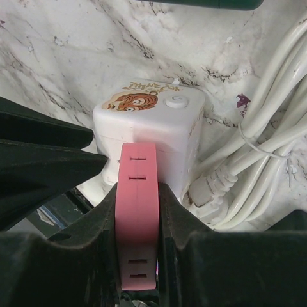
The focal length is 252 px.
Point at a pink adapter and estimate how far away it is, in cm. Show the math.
Pixel: (135, 163)
Edge pixels: (136, 142), (136, 290)
Apparent size = 290 − 142 = 148 px
Actual size ≈ 7.2 cm
Distance = focal length × actual size ÷ apparent size = 252 × 7.2 ÷ 148 = 12.3 cm
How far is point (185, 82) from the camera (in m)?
0.17
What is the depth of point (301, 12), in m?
0.12
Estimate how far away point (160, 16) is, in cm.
15.1
